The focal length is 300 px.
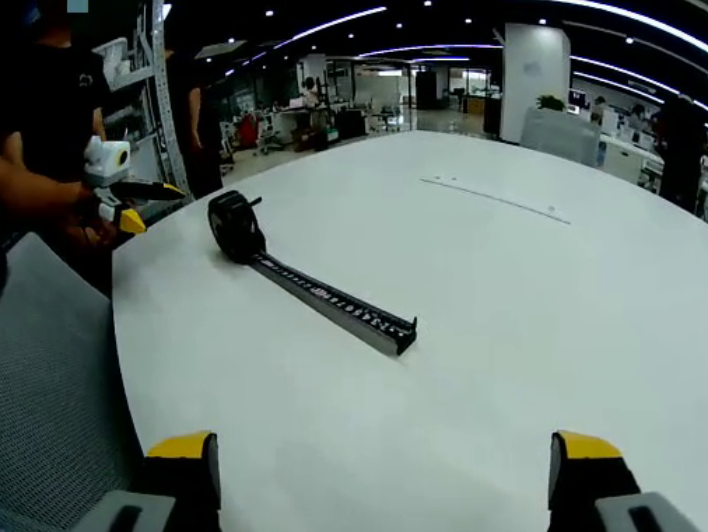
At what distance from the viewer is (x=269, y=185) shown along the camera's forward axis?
25.70 inches

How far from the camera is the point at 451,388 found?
0.608ft

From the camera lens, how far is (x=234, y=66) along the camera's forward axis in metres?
5.013

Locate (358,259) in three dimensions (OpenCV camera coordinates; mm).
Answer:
(5, -7, 337)

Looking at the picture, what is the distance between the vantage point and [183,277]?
0.361m

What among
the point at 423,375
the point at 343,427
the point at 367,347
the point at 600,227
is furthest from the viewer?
the point at 600,227

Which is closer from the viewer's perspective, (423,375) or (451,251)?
(423,375)

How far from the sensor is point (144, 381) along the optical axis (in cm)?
21.6

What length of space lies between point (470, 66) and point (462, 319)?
6.627 m

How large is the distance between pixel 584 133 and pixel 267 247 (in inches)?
64.15

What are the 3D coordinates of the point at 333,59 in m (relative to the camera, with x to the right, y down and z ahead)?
(-0.569, -4.501, 5.288)

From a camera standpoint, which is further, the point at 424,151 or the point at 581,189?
the point at 424,151

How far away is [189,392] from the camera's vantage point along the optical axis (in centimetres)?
20.4

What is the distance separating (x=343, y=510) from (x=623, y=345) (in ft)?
0.887

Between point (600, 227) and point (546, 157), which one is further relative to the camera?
point (546, 157)

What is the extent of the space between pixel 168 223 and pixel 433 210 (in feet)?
1.833

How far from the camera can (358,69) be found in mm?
5333

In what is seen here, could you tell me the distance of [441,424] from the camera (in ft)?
0.537

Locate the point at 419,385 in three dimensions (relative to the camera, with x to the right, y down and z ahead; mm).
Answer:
(45, 84, 191)

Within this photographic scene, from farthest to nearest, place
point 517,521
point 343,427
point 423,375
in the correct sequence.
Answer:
point 423,375 → point 343,427 → point 517,521

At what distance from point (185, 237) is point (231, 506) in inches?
18.47

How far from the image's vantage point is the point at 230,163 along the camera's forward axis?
436.8 centimetres

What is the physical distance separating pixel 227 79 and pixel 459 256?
6.856 meters
